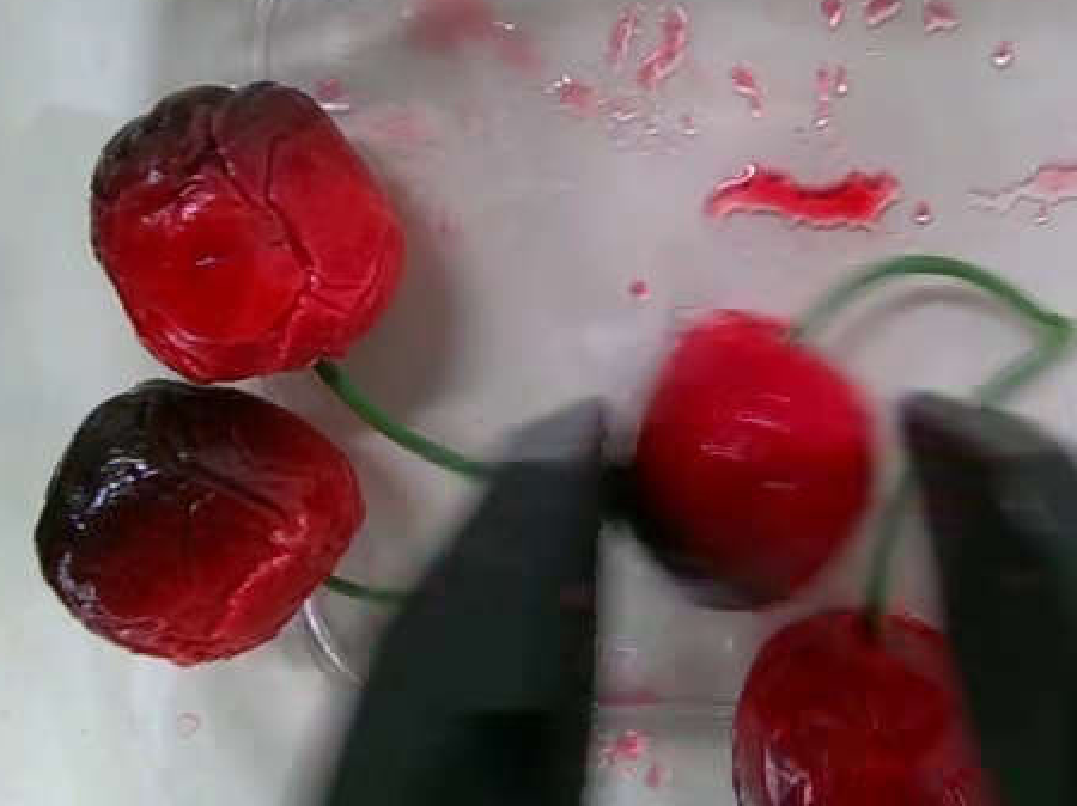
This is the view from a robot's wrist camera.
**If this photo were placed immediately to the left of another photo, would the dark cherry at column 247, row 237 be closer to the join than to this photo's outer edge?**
no

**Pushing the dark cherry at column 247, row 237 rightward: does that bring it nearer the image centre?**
yes

